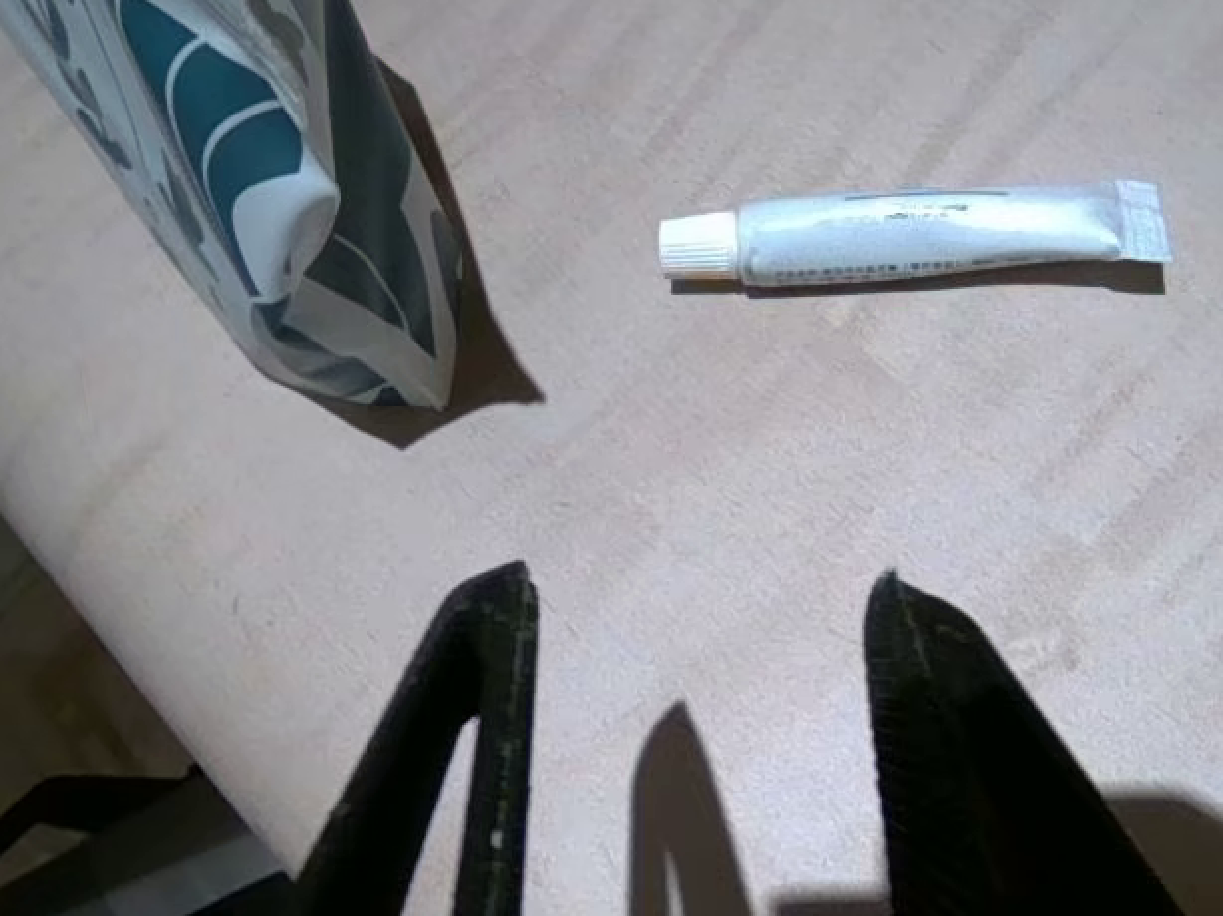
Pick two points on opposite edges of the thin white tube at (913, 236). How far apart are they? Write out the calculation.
Real size ~ 7.6 cm
Opposite edges: (657, 252), (1166, 221)
Size in pixels = sqrt((1166 - 657)**2 + (252 - 221)**2) = 510 px
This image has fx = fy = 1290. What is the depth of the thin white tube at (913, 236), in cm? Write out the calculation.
Depth = focal length * real size / size in pixels = 1290 * 7.6 / 510 = 19.2 cm
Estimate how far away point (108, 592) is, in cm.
23.5
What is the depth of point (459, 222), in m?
0.22
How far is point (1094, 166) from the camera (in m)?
0.20
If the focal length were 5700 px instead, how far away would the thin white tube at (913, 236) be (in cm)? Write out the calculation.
Depth = focal length * real size / size in pixels = 5700 * 7.6 / 510 = 84.9 cm
